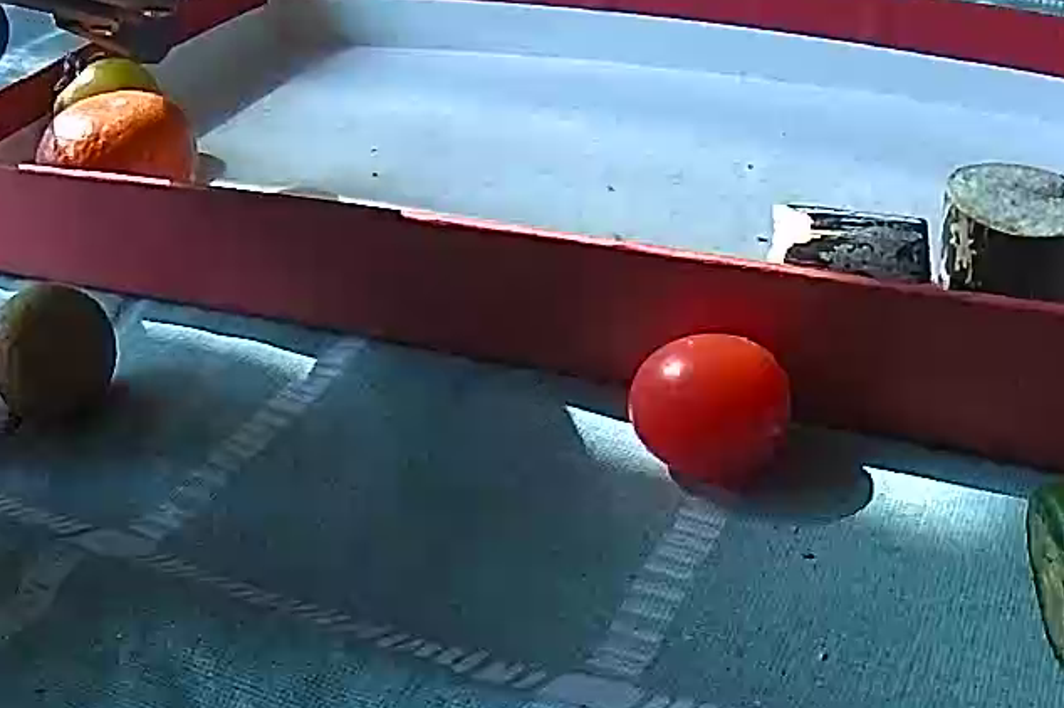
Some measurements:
camera-to-box distance: 23.1 cm
lens-to-red tomato distance: 21.4 cm
width of the red tomato: 2.8 cm
